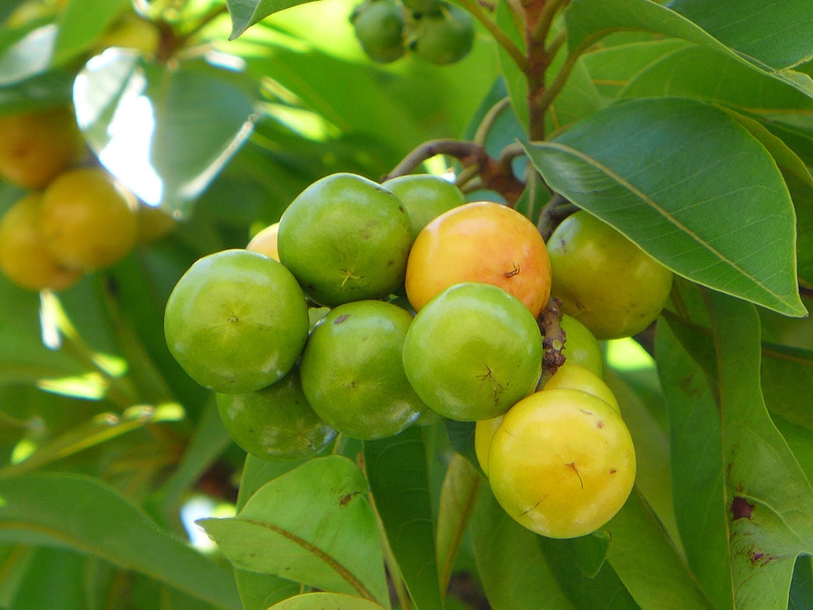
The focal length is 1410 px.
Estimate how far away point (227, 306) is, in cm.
28.0
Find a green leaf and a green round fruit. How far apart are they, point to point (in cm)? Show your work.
Green leaf: at (685, 199), depth ~ 30.2 cm
Green round fruit: at (236, 322), depth ~ 27.8 cm
Gap across the image ~ 9.6 cm
Depth gap = 30.2 - 27.8 = 2.4 cm
Straight-line distance = sqrt(gap across the image**2 + depth gap**2) = sqrt(9.6**2 + 2.4**2) = 9.9 cm
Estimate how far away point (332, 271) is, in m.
0.294
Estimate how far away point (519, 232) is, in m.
0.292
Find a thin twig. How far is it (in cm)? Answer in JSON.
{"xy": [434, 150], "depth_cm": 34.4}
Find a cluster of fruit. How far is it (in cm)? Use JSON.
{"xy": [423, 338], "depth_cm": 27.0}
